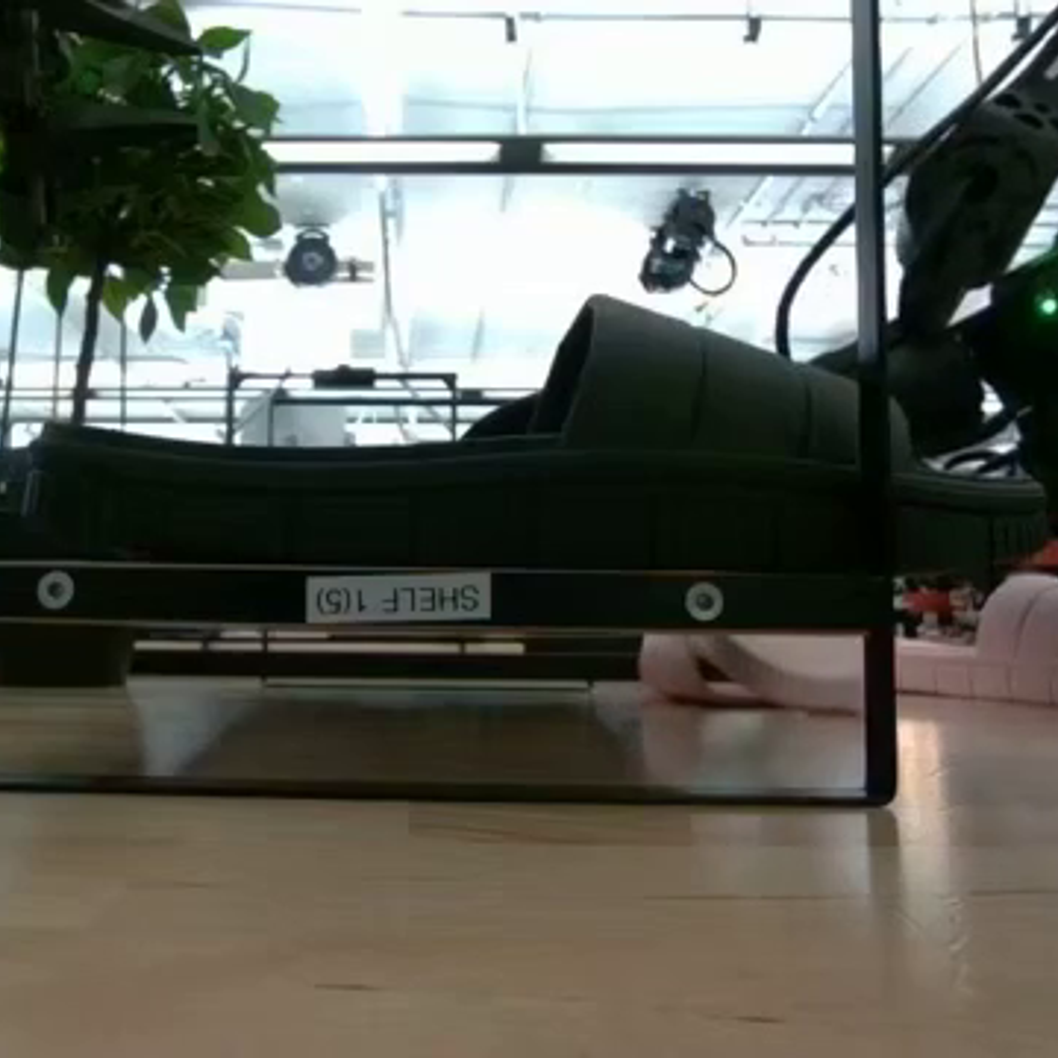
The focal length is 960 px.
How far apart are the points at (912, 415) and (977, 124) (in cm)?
13.7
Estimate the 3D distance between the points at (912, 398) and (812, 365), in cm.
5.1
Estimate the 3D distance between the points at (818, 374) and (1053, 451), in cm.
10.6
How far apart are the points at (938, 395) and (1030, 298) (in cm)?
5.5
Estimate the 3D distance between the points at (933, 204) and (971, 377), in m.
0.08
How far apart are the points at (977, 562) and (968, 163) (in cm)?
18.0
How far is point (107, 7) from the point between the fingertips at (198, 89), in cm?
5.6
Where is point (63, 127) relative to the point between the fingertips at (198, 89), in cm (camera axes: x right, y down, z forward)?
-6.5, 2.3, -0.9
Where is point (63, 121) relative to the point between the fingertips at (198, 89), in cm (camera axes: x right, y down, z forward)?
-6.7, 1.7, -0.2
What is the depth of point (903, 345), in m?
0.45
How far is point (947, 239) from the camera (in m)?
0.42
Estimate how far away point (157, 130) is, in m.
0.48
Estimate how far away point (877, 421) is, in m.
0.44
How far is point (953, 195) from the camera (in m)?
0.43
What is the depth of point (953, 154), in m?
0.44
